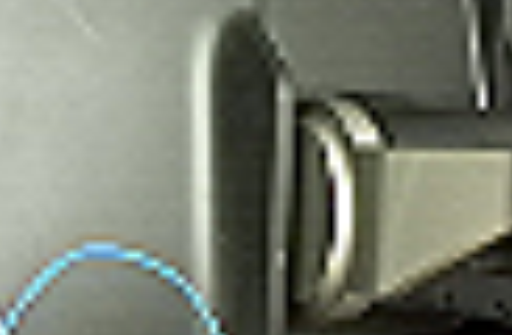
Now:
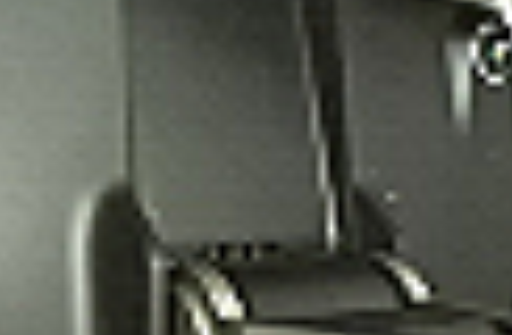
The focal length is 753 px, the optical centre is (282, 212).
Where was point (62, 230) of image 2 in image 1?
[184, 54]
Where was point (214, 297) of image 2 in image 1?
[349, 125]
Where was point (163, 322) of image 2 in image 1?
[290, 159]
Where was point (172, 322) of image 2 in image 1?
[299, 159]
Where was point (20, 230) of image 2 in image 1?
[139, 50]
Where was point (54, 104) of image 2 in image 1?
out of view
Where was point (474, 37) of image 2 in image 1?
out of view
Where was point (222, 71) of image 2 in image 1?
out of view
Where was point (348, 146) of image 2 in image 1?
out of view
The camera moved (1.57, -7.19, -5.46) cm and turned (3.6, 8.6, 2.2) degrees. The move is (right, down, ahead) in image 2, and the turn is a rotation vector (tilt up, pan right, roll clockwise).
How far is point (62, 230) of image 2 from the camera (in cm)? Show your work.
Same point in image 1: (184, 54)
Lens distortion: small
Corrected for the turn = (184, 54) rotated by (-3.6, -8.6, -2.2) degrees = (62, 105)
Parallax in y = 105 - 230 = -125 px
Pixels from centre = 105 - 212 = -107 px
Depth = (focal length * move down - pixels from centre * move ahead) / parallax = (753 * (-7.19) - (-107) * (-5.46)) / (-125) = (-5414.07 - 584.22) / (-125) = -5998.29 / (-125) = 48.0 cm
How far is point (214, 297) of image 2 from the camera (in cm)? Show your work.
Same point in image 1: (349, 125)
Lens distortion: small
Corrected for the turn = (349, 125) rotated by (-3.6, -8.6, -2.2) degrees = (233, 173)
Parallax in y = 173 - 297 = -124 px
Pixels from centre = 173 - 212 = -39 px
Depth = (focal length * move down - pixels from centre * move ahead) / parallax = (753 * (-7.19) - (-39) * (-5.46)) / (-124) = (-5414.07 - 212.94) / (-124) = -5627.01 / (-124) = 45.4 cm
